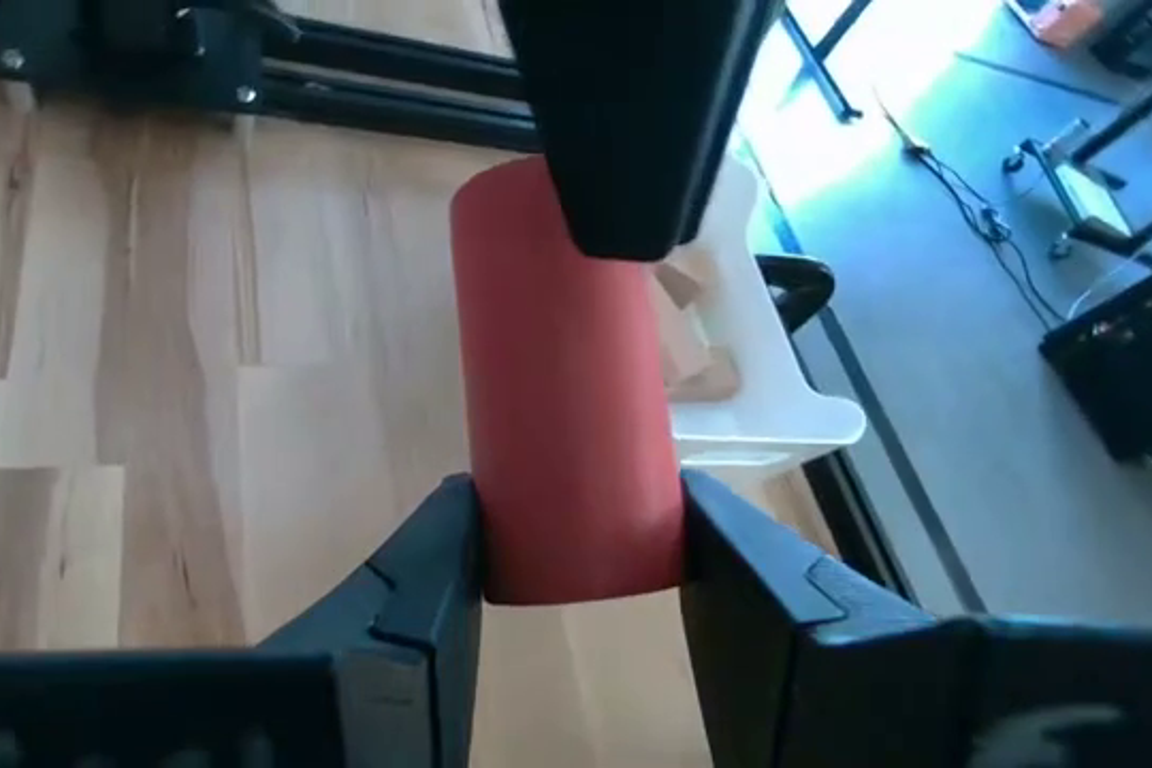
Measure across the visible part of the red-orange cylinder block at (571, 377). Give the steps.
True size: about 2.7 cm
Endpoints: (466, 389), (659, 368)
Size in the image = sqrt((659 - 466)^2 + (389 - 368)^2) = 194 px
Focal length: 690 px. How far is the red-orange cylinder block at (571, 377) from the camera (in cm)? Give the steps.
Depth = focal length * true size / size in the image = 690 * 2.7 / 194 = 9.6 cm
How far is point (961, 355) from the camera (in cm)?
222.0
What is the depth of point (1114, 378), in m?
2.256
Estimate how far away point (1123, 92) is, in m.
4.121
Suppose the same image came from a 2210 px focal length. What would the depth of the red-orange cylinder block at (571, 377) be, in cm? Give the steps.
Depth = focal length * true size / size in the image = 2210 * 2.7 / 194 = 30.8 cm
